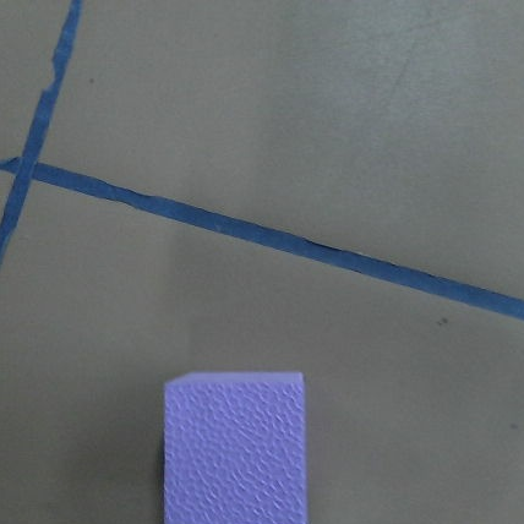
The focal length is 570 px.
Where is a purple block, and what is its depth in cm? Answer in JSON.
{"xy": [233, 425], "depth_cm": 24.0}
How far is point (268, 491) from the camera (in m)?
0.238
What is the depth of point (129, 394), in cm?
30.3
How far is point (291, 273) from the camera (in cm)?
30.4
